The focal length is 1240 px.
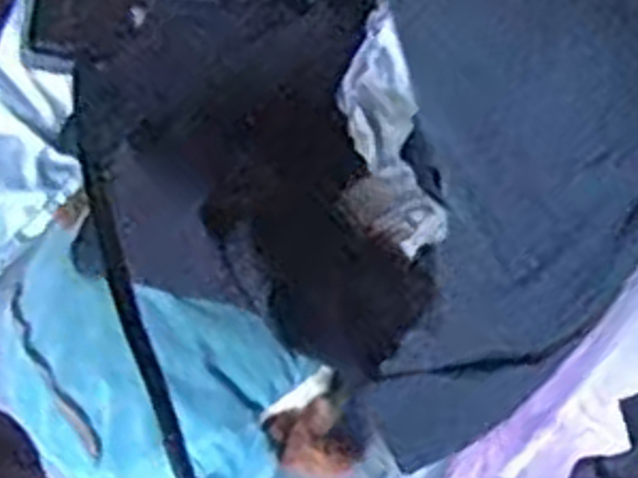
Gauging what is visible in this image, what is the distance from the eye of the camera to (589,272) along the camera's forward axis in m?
0.766

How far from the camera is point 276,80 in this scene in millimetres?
1160

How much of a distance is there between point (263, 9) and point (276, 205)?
0.249 metres

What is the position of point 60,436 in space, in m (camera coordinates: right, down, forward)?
(-0.205, 0.158, 1.002)

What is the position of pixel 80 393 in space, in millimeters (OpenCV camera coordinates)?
(-189, 123, 998)

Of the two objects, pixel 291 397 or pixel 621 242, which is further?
pixel 291 397

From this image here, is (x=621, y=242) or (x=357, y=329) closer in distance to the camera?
(x=621, y=242)

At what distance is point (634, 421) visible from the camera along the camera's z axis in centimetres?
54.3

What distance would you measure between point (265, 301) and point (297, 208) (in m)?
0.095

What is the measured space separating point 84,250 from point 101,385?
132 mm

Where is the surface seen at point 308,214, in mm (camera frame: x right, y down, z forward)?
(-9, -21, 1052)

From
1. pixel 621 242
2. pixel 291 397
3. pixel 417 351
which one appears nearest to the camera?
pixel 621 242

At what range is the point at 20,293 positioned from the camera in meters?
1.080

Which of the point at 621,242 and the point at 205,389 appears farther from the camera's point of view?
the point at 205,389

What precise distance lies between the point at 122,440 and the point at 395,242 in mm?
309

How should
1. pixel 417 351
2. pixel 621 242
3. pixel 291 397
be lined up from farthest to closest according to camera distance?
pixel 291 397, pixel 417 351, pixel 621 242

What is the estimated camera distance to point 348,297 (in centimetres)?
103.9

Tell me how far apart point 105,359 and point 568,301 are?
0.403 meters

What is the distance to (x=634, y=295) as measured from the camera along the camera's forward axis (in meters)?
1.051

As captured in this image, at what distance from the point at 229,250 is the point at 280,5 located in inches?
12.00

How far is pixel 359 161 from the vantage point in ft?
3.761

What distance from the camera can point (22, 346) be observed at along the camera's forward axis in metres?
1.032

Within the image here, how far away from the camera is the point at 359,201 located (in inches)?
44.65
